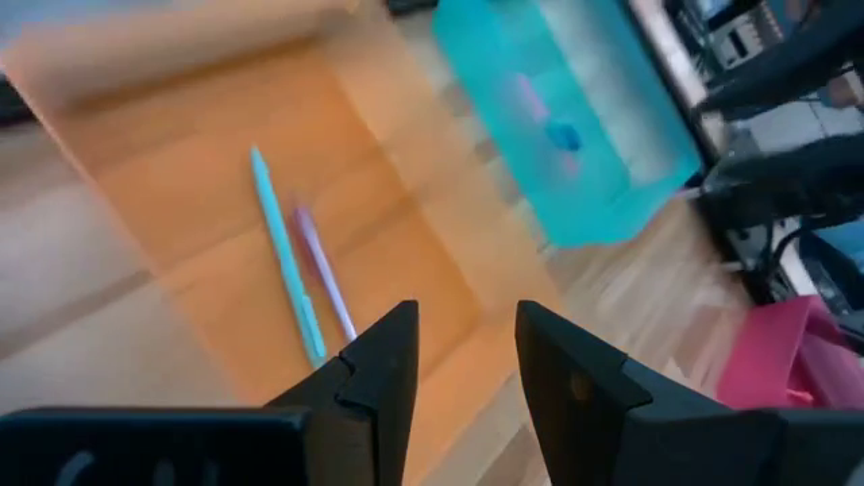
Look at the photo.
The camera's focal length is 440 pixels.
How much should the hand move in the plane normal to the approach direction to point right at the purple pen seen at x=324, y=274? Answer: Left by 7.9 centimetres, down by 5.4 centimetres.
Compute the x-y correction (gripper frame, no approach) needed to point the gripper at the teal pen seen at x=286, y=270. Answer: Left by 9.9 centimetres, down by 4.7 centimetres.
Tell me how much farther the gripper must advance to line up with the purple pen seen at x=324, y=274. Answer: Roughly 15.3 centimetres.
